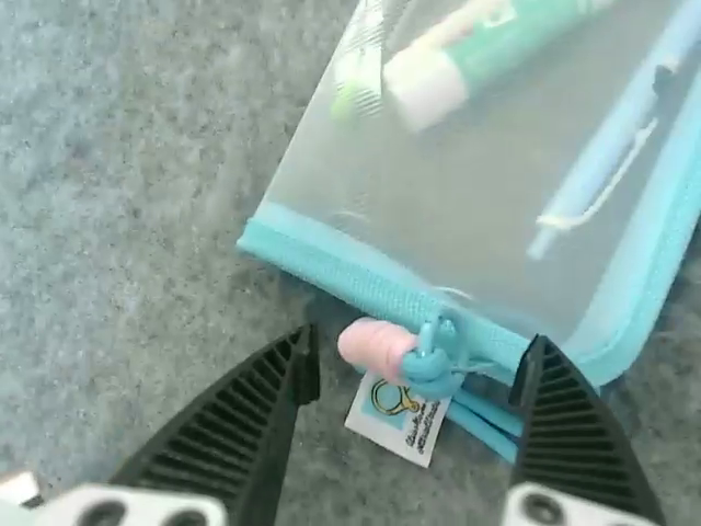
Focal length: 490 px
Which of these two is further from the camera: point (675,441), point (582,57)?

It would be point (582,57).

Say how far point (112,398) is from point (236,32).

The distance is about 16.0 centimeters.

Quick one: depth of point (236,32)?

Somewhere near 21.3 centimeters.

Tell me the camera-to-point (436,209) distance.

Approximately 17.7 centimeters.

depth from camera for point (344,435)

It's 17.2 centimeters away.

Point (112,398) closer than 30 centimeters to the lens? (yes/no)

yes

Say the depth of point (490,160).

Its depth is about 17.6 centimeters.

